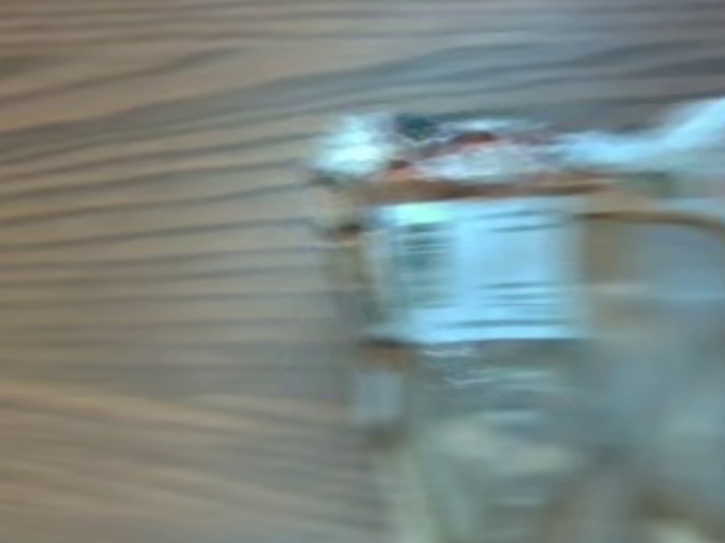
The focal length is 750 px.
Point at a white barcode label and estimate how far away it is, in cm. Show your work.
Location: (475, 256)
Opposite edges: (381, 275), (577, 266)
Apparent span = sqrt((577 - 381)^2 + (275 - 266)^2) = 196 px
Actual span: about 5.2 cm
Distance = focal length * actual span / apparent span = 750 * 5.2 / 196 = 19.9 cm
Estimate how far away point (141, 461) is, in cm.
28.9
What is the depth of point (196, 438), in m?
0.28
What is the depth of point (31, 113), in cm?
26.6
